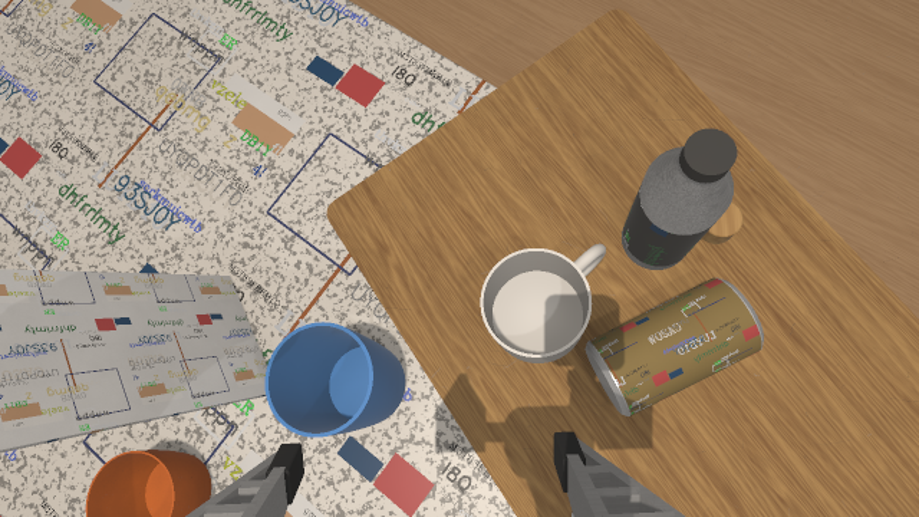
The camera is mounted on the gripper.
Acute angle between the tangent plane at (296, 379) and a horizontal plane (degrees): 88
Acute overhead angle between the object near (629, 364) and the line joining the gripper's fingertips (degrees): 24
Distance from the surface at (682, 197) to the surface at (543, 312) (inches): 7.1
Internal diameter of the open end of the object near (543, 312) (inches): 3.2
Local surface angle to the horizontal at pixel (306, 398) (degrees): 88
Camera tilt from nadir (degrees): 16
